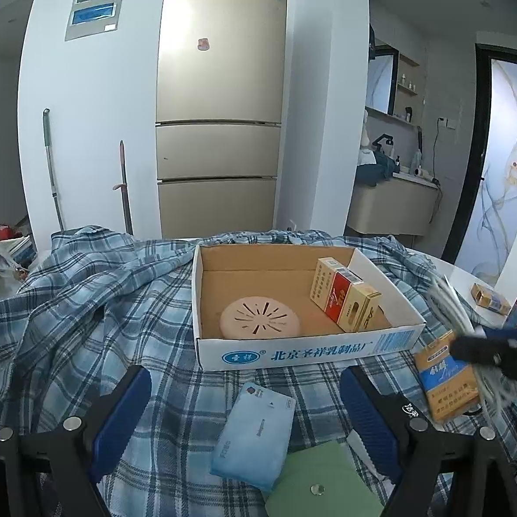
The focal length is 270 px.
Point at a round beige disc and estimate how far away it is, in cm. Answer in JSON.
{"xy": [258, 316], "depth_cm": 27.7}
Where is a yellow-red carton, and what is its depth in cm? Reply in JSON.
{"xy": [346, 292], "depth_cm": 27.3}
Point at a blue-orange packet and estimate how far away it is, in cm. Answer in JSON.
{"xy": [448, 385], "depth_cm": 18.4}
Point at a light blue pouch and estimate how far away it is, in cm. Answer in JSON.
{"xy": [253, 441], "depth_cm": 15.2}
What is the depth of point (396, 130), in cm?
154.9
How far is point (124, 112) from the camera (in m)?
1.129
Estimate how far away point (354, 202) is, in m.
1.440
